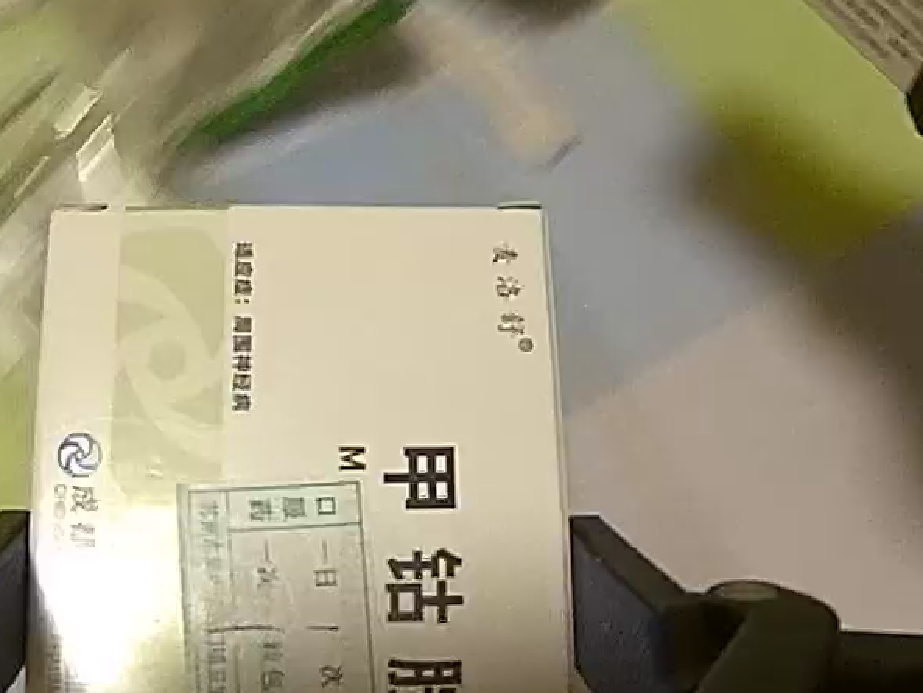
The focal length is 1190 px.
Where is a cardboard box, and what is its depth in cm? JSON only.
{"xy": [294, 455], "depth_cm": 14.5}
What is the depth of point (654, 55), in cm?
33.0
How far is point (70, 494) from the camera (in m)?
0.143
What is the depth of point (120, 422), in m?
0.147
